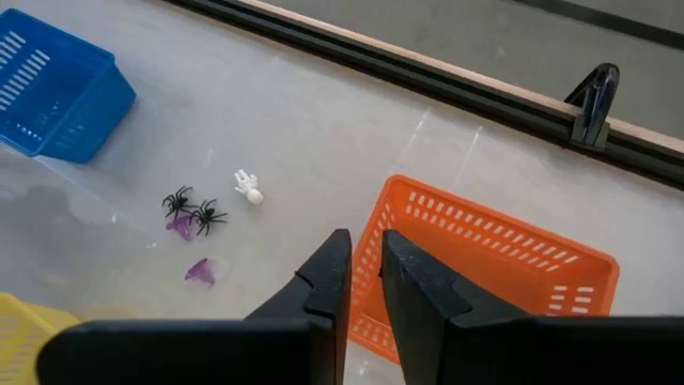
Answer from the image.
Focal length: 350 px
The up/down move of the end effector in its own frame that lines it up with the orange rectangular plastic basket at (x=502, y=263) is 9.2 cm down.
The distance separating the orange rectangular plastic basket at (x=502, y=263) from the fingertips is 20.1 cm.
